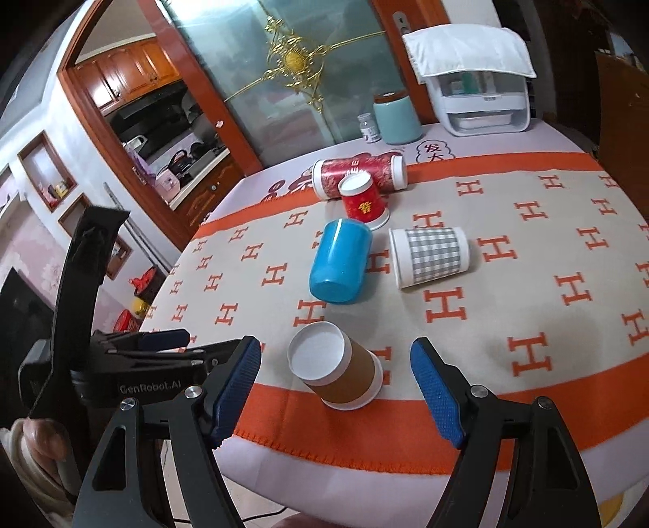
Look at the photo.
Q: Does the left side of the frame lie nearer to the grey checked cup at (432, 256) than the right side does?
Options: yes | no
A: no
Q: In a depth visualization where nearer surfaces are drawn brighter, which would appear brighter, the teal jar or the blue cup at (341, 261)?
Options: the blue cup | the teal jar
A: the blue cup
Q: If the camera swivels sideways, in which direction, right or left, is the grey checked cup at (432, 256) lost before it is ever centred?
Options: left | right
A: left
